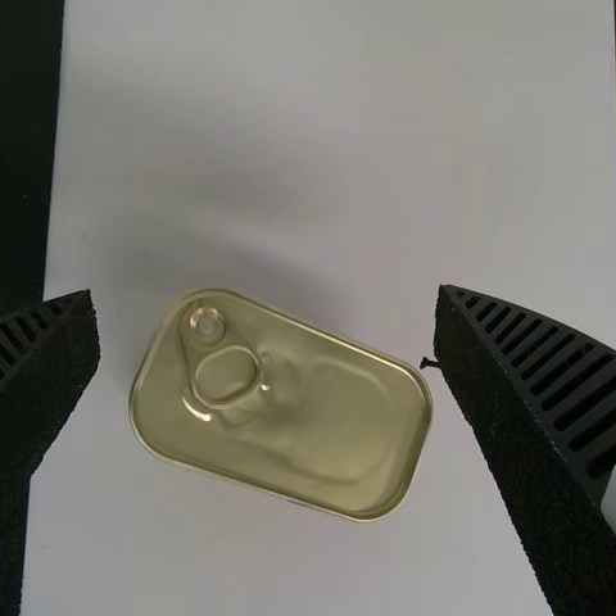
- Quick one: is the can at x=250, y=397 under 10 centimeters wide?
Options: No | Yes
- Yes
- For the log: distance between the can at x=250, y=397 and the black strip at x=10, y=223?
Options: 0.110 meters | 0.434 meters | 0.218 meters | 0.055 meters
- 0.110 meters
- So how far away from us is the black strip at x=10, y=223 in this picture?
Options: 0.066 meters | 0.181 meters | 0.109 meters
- 0.181 meters
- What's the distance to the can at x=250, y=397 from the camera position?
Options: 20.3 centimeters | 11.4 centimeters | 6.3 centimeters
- 20.3 centimeters
